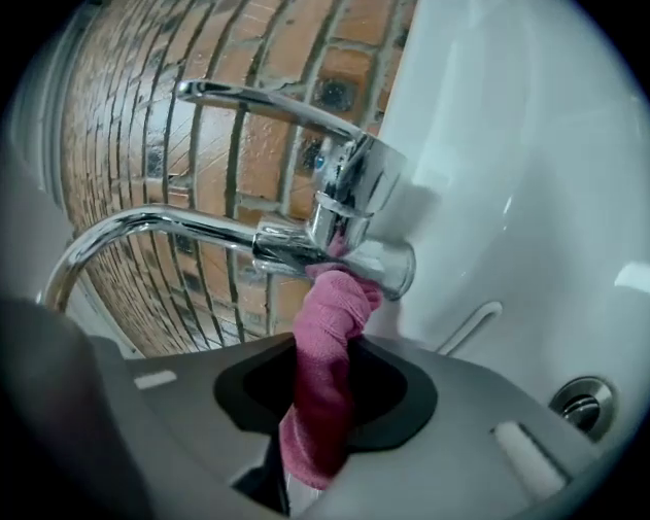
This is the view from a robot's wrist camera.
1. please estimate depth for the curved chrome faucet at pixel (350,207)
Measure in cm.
Around 7.1cm
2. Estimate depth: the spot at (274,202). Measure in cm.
Around 15.5cm
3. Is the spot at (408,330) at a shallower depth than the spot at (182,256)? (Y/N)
Y
